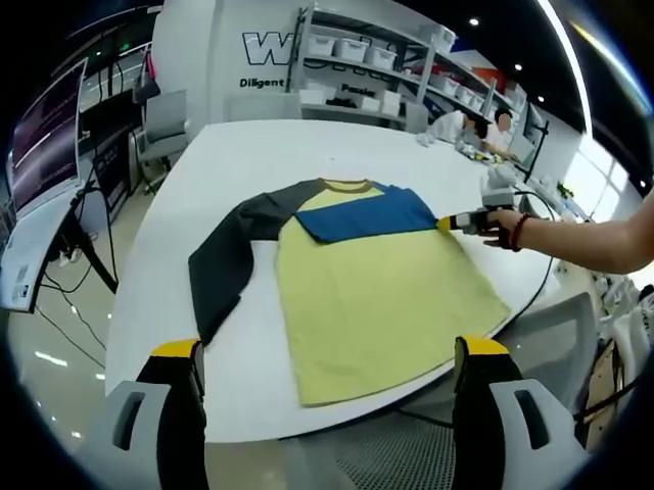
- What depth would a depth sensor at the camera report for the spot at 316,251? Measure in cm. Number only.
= 32.5
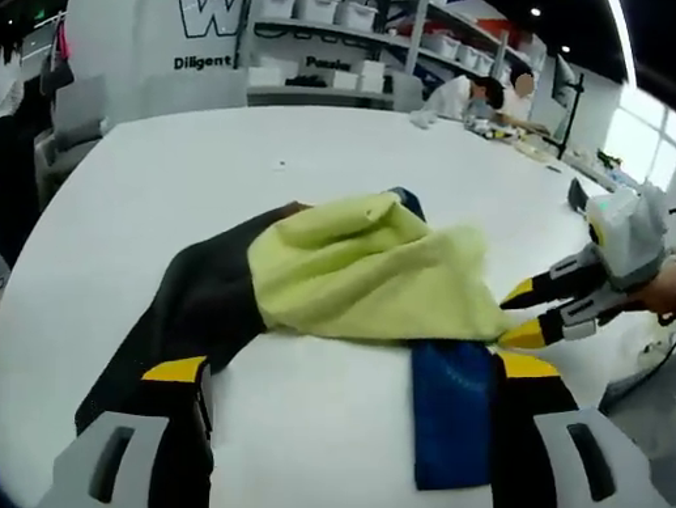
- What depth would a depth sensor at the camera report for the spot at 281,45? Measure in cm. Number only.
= 201.6
